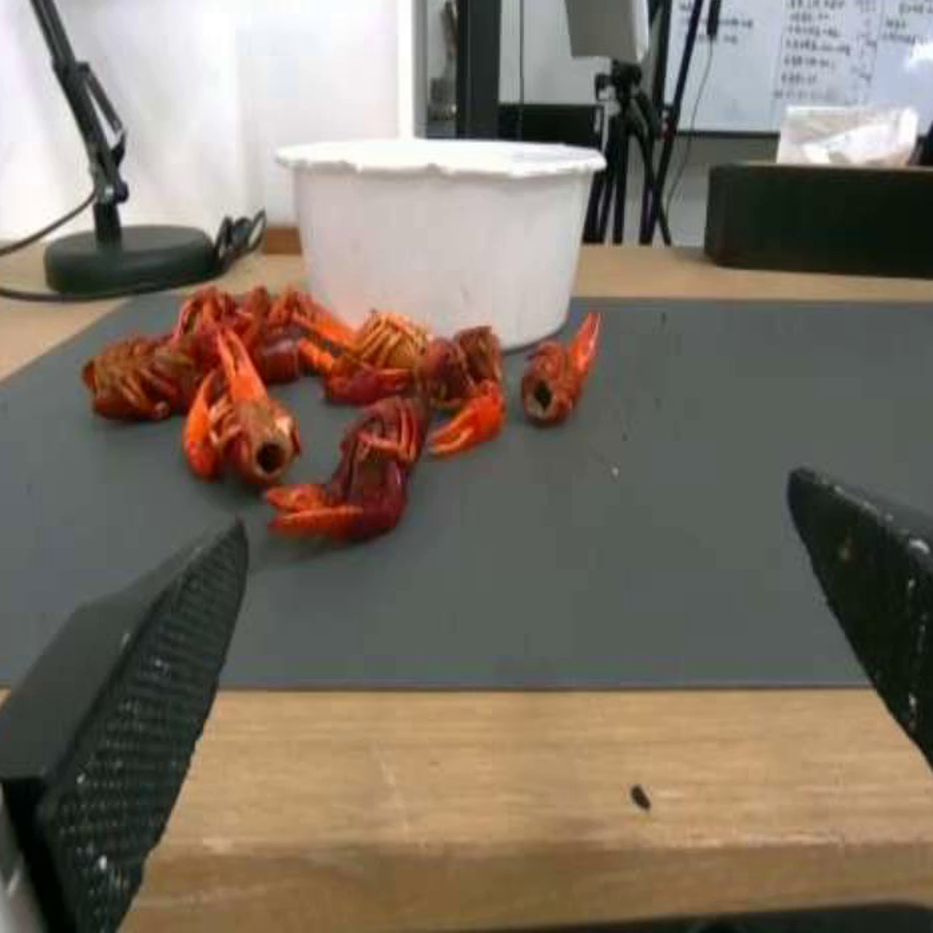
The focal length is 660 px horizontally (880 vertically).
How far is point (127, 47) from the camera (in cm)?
67.6
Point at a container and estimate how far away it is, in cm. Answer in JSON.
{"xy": [453, 235], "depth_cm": 37.7}
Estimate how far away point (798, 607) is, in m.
0.217
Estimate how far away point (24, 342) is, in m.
0.434
